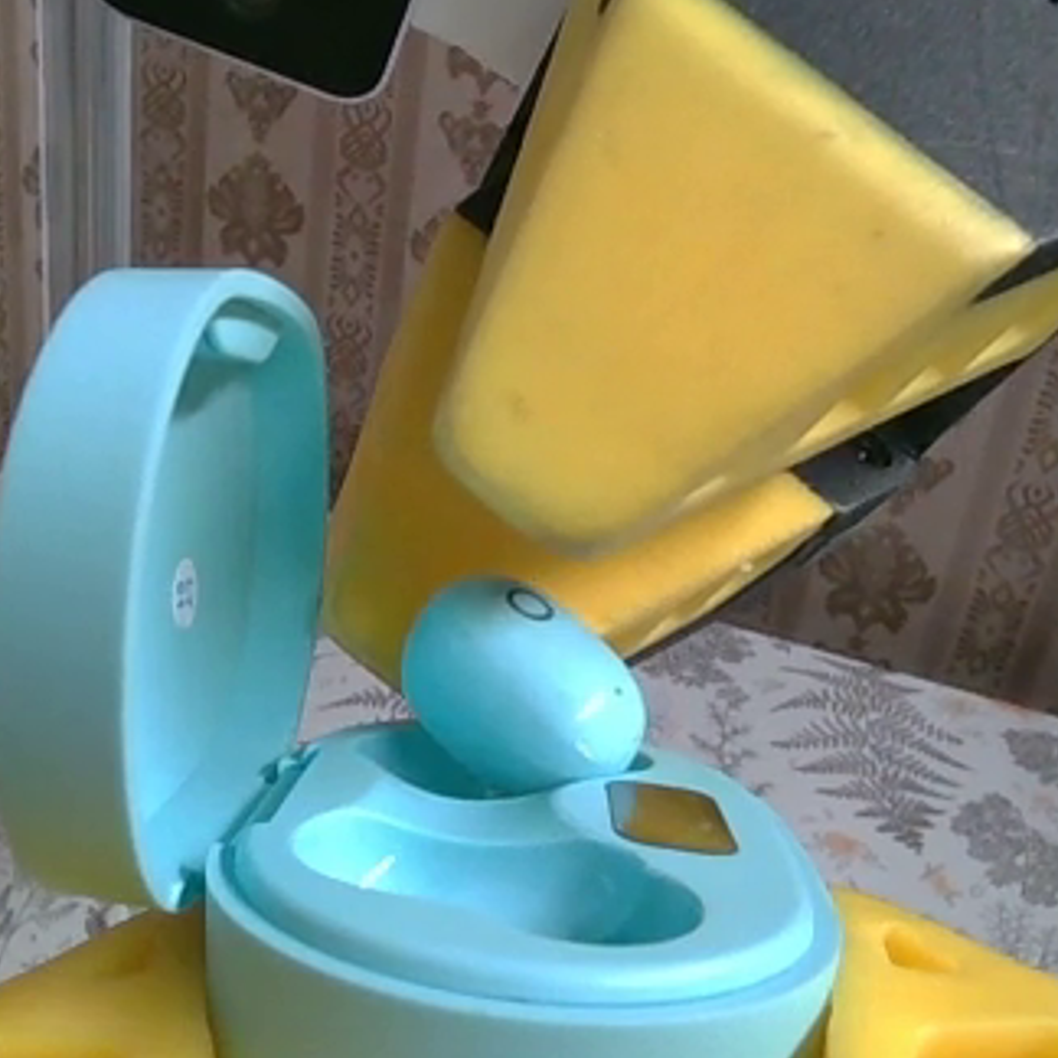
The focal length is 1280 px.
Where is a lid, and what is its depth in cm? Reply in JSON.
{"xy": [138, 569], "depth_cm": 6.3}
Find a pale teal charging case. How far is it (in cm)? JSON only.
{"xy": [514, 1026], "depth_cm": 6.0}
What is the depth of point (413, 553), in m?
0.121
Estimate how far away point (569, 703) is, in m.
0.095
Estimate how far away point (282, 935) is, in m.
0.067
